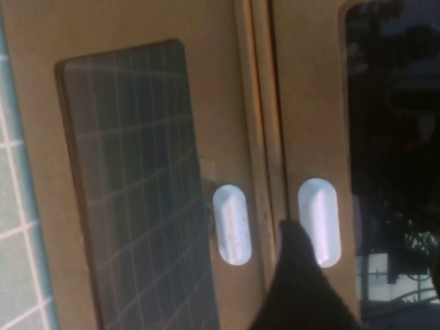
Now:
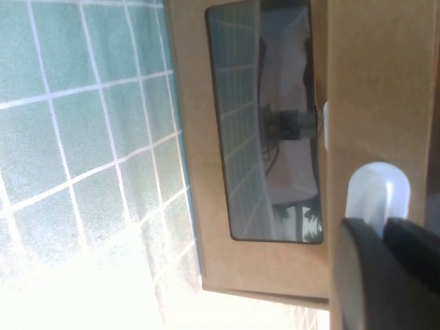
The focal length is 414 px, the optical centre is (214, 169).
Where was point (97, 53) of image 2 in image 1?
out of view
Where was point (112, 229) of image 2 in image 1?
out of view
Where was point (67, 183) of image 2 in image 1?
out of view
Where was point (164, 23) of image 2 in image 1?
[11, 79]
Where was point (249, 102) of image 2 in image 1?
[123, 186]
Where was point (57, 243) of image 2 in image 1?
out of view
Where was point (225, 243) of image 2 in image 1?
out of view
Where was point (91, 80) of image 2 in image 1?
out of view
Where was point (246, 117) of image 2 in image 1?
[121, 207]
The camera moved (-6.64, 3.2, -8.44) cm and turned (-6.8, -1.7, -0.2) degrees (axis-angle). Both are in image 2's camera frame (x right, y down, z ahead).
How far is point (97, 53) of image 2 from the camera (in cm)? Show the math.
In image 1: out of view, so can't triangulate
Estimated depth ≈ 24.4 cm
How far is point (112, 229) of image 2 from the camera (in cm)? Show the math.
In image 1: out of view, so can't triangulate
Estimated depth ≈ 25.7 cm
